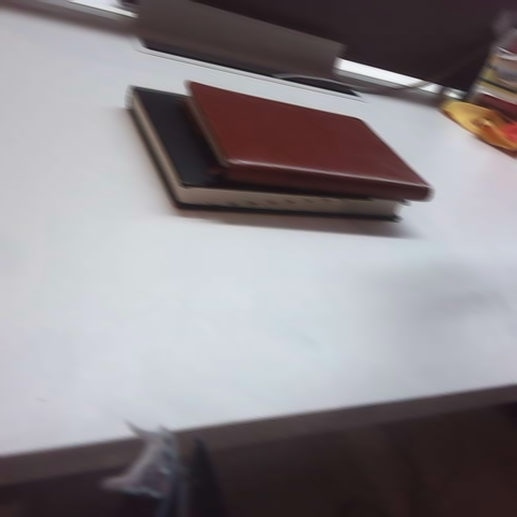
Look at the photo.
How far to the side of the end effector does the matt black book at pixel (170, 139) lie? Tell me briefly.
About 43 mm to the left, I think.
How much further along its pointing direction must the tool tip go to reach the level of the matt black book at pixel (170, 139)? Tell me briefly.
343 mm forward.
